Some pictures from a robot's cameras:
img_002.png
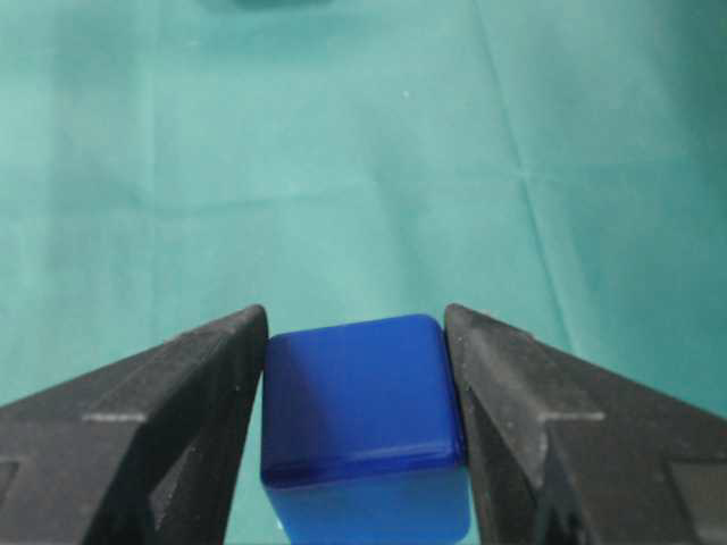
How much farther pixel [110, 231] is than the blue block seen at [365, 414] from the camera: 308 mm.
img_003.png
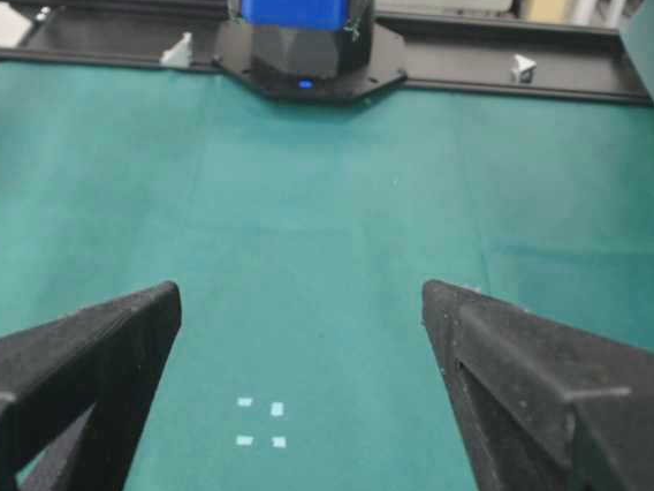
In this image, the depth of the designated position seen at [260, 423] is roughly 443 mm.
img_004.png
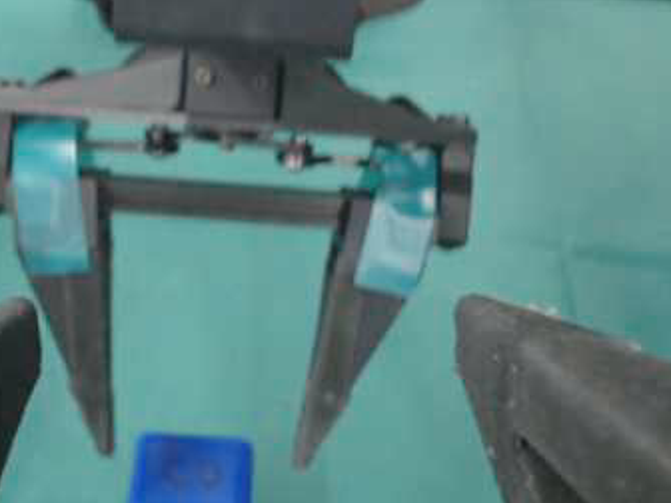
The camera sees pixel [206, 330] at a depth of 528 mm.
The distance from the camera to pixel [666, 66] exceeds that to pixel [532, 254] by 129 mm.
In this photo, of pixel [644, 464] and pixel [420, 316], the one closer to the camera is pixel [644, 464].
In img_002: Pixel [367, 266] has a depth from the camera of 434 mm.
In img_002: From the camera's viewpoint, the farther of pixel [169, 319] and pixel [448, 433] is pixel [169, 319].
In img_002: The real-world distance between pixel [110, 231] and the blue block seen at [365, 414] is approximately 346 mm.
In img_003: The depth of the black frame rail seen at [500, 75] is 788 mm.
